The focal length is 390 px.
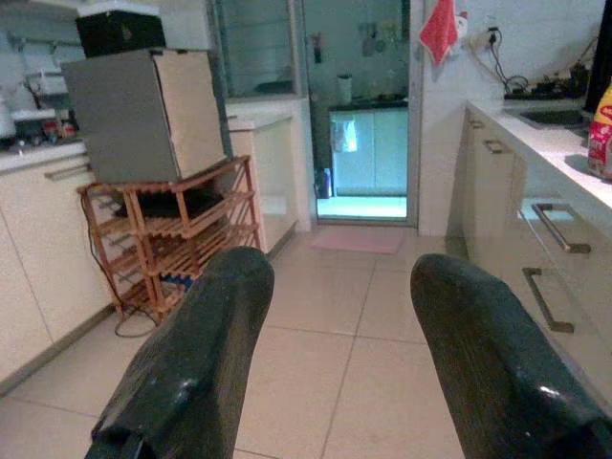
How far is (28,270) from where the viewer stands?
3.819ft

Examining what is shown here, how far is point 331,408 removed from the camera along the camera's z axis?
105.0cm

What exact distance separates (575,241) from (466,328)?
62.4cm

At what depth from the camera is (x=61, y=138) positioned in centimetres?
135.9

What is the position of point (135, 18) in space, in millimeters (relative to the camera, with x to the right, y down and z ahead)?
(-529, -652, 1182)

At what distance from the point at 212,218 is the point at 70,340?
0.64 m

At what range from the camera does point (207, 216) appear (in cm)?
134.8

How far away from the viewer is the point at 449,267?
0.301ft

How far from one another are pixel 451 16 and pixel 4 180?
1.64 metres

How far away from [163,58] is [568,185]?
107.2 centimetres

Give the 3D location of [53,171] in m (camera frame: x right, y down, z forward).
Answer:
(-0.798, -0.185, 1.208)

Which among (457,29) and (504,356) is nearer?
(504,356)

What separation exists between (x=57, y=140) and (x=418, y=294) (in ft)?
5.03

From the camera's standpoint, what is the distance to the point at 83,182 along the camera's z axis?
51.53 inches

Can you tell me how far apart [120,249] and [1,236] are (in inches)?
15.77

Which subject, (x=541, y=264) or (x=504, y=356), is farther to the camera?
(x=541, y=264)

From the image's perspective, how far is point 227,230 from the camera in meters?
1.61

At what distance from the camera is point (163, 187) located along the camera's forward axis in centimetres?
123.1

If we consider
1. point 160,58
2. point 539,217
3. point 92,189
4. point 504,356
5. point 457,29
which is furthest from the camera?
point 457,29

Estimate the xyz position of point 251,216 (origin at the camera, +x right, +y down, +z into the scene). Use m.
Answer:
(-0.241, -0.060, 1.676)

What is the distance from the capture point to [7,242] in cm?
110.5

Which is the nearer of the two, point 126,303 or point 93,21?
point 93,21

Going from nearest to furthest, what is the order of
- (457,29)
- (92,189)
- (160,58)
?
(160,58) < (92,189) < (457,29)
